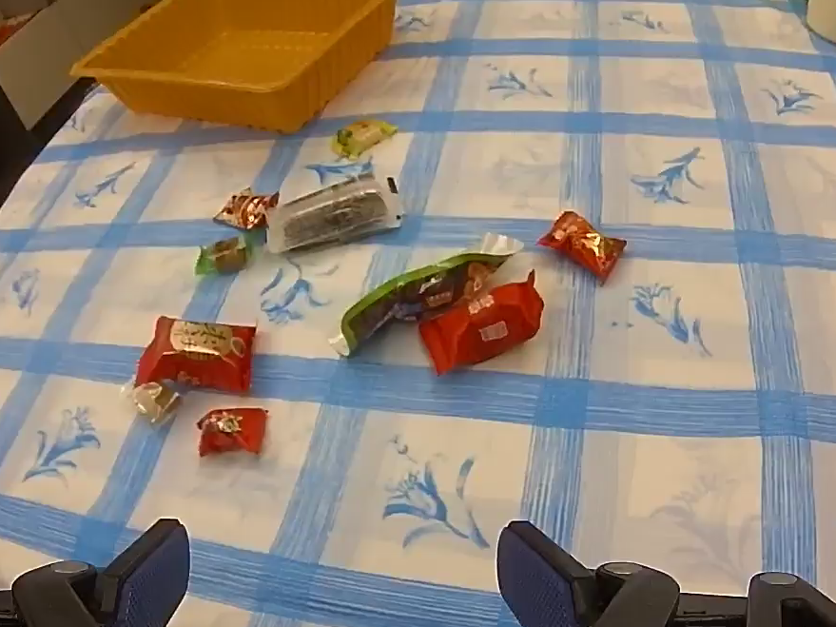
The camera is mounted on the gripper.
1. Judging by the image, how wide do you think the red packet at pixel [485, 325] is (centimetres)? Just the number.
3.0
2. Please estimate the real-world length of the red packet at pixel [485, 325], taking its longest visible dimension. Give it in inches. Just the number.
2.5
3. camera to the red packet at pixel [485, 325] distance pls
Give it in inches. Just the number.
13.7
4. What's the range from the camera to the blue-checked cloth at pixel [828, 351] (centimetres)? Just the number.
31.0
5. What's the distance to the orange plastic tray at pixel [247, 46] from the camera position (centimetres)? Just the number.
67.2
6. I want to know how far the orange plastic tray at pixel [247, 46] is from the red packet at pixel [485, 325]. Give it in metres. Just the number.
0.477
